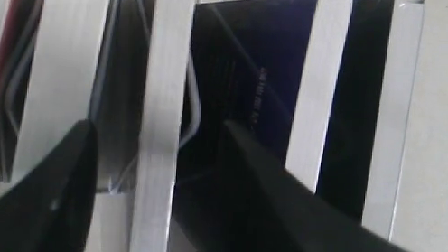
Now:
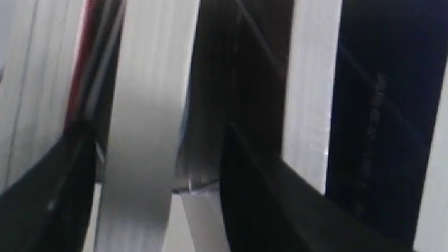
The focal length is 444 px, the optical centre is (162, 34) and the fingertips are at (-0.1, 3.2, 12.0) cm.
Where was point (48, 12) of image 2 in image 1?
out of view
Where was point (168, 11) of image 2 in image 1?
[82, 4]
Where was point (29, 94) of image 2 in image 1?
out of view
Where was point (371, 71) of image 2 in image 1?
[257, 66]
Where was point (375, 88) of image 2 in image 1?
[259, 79]
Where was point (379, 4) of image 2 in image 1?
[261, 11]
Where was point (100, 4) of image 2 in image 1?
[25, 0]
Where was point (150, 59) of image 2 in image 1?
[63, 45]
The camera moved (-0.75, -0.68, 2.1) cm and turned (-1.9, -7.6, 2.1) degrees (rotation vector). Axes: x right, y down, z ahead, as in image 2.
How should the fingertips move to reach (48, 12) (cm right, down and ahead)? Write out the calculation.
Match in image 1: out of view, so can't triangulate
Estimated depth ≈ 10.8 cm
Right of the camera = (x - centre x) · depth / focal length = (48 - 162) · 10.8 / 444 = -2.8 cm
Down from the camera = (y - centre y) · depth / focal length = (12 - 34) · 10.8 / 444 = -0.5 cm
Offset = (right, down, depth) - fingertips = (-2.8, -0.5, 10.8) - (-0.1, 3.2, 12.0) = (-2.7, -3.7, -1.2) cm
Is that point where the fingertips would close? no
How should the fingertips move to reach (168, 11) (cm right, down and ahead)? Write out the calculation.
Match in image 1: (82, 4)
Lens distortion: small
With the camera's turn undone = (82, 4) rotated by (1.9, 7.6, -2.1) degrees = (140, -8)
Parallax in x = 140 - 168 = -28 px
Pixels from centre = 140 - 162 = -22 px
Depth = (focal length · move right - pixels from centre · move ahead) / parallax = (444 · (-0.75) - (-22) · 2.1) / (-28) = (-333 - (-46.2)) / (-28) = -286.8 / (-28) = 10.2 cm
Right of the camera = (x - centre x) · depth / focal length = (168 - 162) · 10.2 / 444 = 0.1 cm
Down from the camera = (y - centre y) · depth / focal length = (11 - 34) · 10.2 / 444 = -0.5 cm
Offset = (right, down, depth) - fingertips = (0.1, -0.5, 10.2) - (-0.1, 3.2, 12.0) = (0.2, -3.7, -1.8) cm
Is that point where the fingertips would close? no
